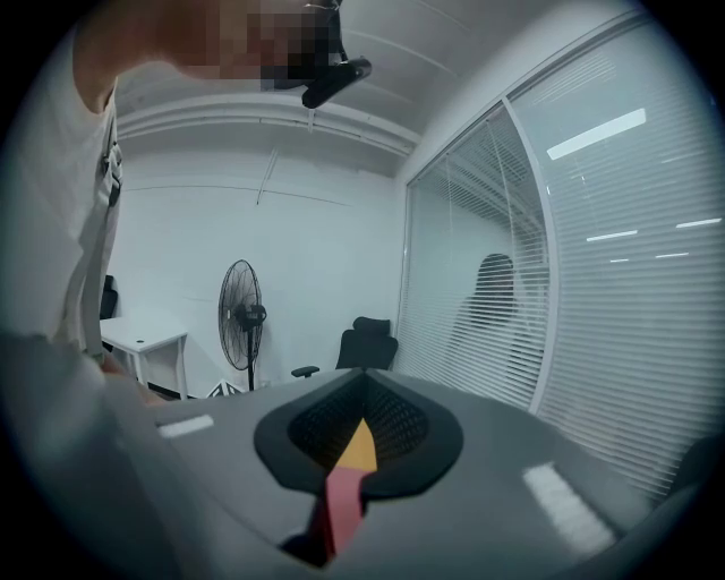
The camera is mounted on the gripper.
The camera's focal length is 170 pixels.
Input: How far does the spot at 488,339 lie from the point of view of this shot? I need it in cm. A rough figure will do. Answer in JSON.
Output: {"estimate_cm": 65}
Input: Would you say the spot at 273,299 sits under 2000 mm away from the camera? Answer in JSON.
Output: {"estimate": true}
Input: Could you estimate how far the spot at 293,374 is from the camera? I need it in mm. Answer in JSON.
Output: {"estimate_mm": 1059}
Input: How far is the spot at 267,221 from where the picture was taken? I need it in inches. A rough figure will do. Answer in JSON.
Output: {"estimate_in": 55}
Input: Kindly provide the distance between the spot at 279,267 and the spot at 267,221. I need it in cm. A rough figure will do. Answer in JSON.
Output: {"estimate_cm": 45}
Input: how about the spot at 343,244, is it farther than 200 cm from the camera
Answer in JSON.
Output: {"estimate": false}
